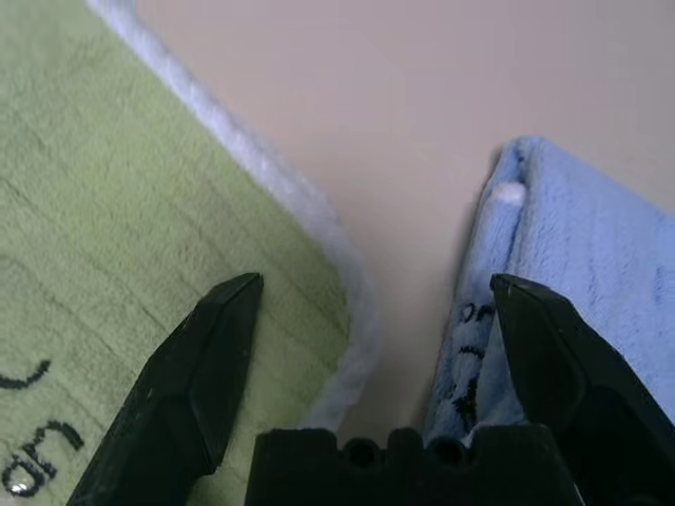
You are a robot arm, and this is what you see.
For pixel (410, 350) versus pixel (145, 190), closer to the camera is pixel (145, 190).
The 3D distance between pixel (410, 350) and pixel (465, 345) comes to 2 cm.
Relative to the camera, pixel (304, 252) sits at a depth of 15 cm.
The image puts pixel (576, 386) at a depth of 8 cm.
Relative to the camera, pixel (211, 206) sits at a depth of 14 cm.
Pixel (465, 345) is at a depth of 15 cm.
